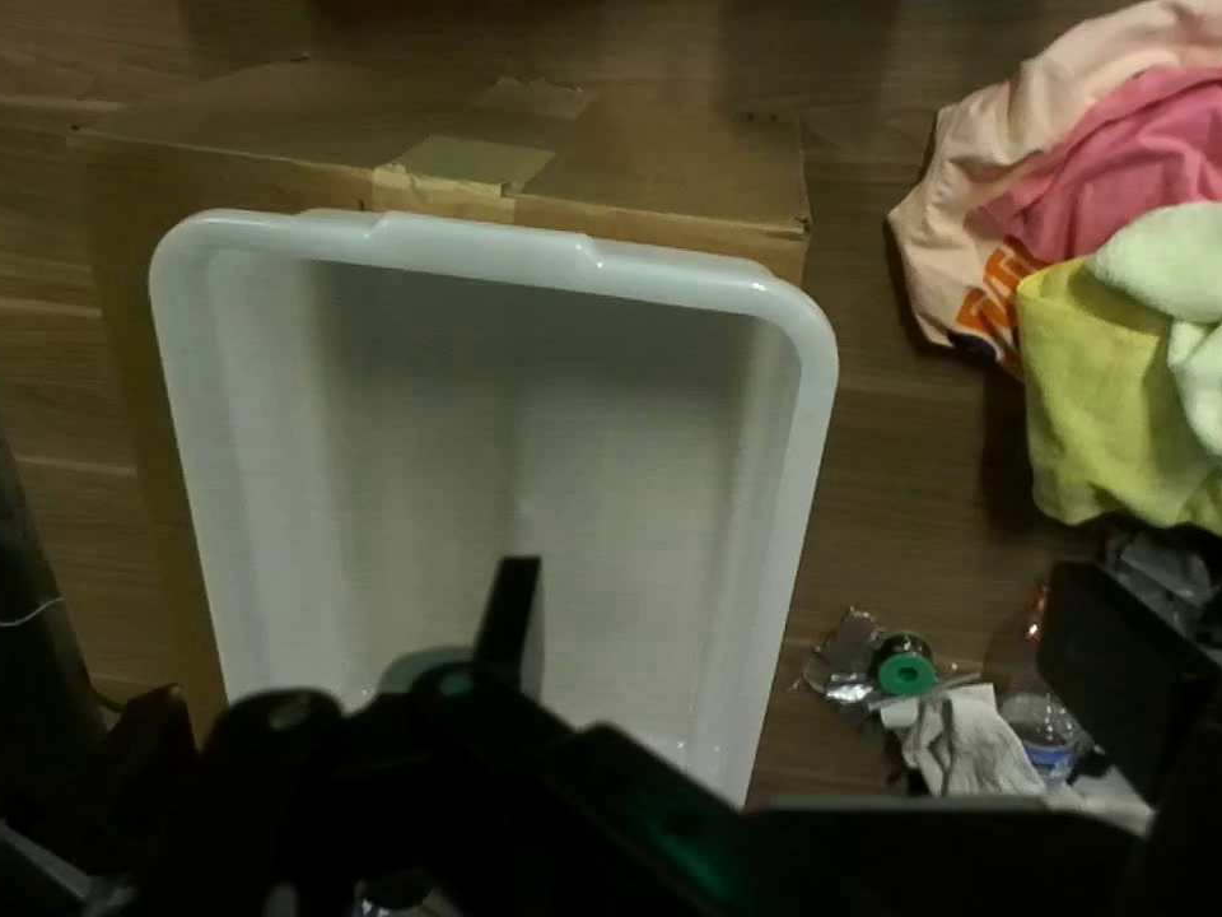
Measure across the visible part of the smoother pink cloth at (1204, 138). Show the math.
Actual span ≈ 8.0 cm
Edge pixels: (1189, 70), (1219, 201)
Apparent span = √((1219 − 1189)² + (201 − 70)²) = 134 px
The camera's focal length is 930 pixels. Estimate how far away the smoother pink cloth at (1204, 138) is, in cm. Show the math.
Depth = focal length × actual span / apparent span = 930 × 8.0 / 134 = 55.5 cm
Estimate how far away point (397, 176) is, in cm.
42.8
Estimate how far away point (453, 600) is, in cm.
54.5
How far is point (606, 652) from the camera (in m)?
0.539
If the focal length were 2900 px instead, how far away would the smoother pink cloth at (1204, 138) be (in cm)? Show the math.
Depth = focal length × actual span / apparent span = 2900 × 8.0 / 134 = 173.1 cm
